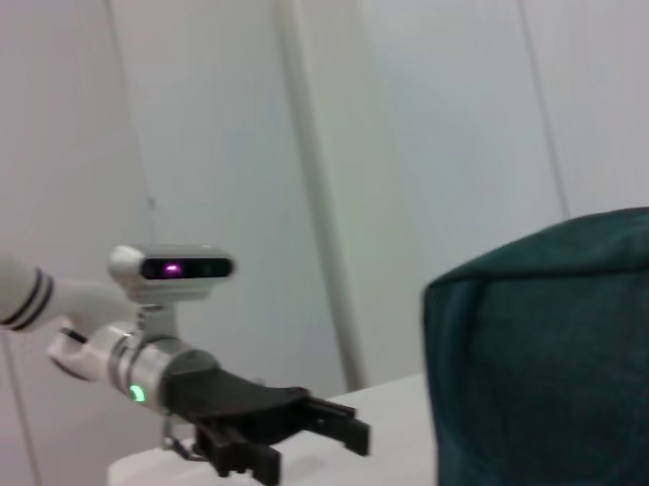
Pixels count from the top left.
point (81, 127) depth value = 1.40 metres
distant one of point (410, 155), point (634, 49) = Point (410, 155)
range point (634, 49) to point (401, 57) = 0.42 metres
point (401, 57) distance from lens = 0.97 metres
